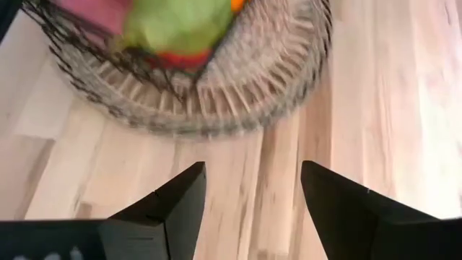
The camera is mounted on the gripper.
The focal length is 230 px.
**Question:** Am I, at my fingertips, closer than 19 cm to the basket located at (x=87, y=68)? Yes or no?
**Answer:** no

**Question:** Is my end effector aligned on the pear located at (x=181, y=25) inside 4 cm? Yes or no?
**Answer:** no

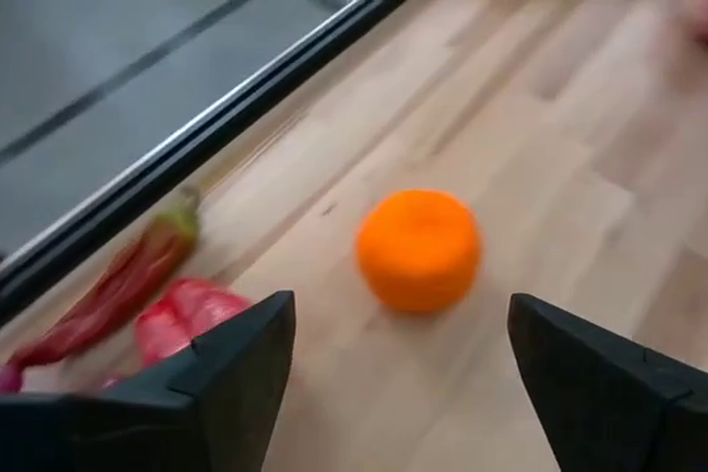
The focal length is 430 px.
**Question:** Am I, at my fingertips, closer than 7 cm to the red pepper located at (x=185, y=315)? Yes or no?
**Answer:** no

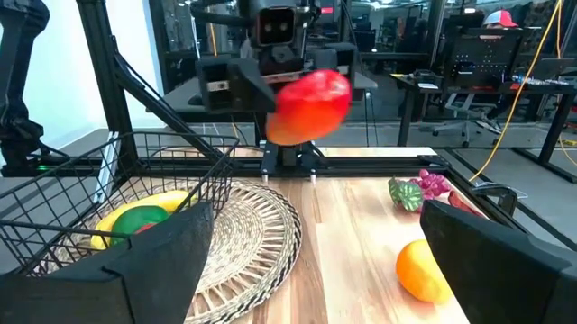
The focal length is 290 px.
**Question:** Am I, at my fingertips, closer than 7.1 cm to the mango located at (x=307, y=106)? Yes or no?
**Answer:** no

